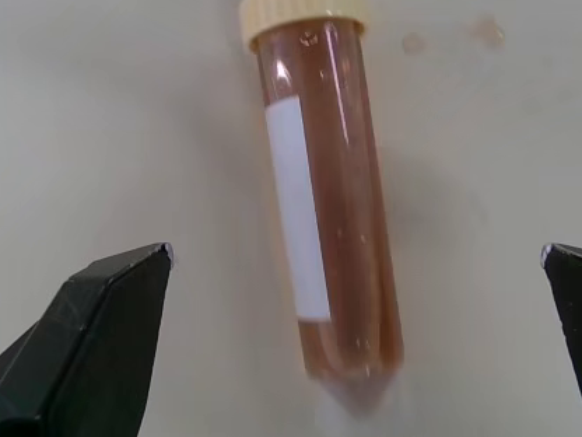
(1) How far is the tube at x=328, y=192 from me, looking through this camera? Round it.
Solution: 6 inches
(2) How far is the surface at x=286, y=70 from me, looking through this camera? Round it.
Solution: 6 inches
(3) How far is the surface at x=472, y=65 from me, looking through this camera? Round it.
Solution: 6 inches
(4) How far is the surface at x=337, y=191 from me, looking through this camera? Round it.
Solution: 6 inches
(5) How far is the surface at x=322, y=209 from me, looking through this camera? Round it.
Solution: 6 inches
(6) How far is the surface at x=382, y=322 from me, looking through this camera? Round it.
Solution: 6 inches
